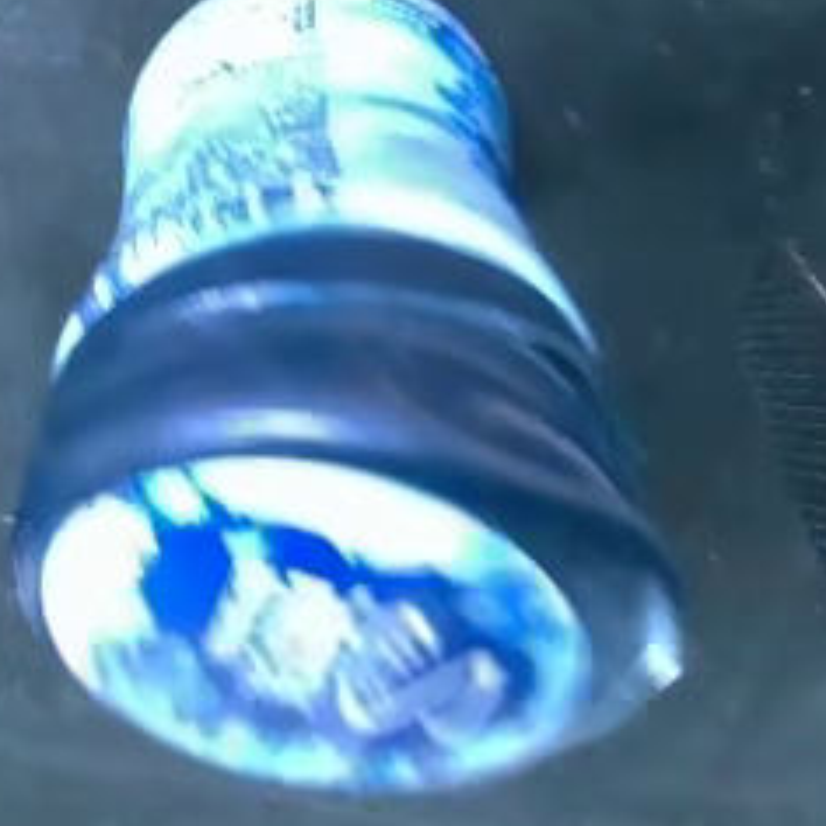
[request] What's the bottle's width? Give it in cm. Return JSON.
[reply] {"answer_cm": 5}
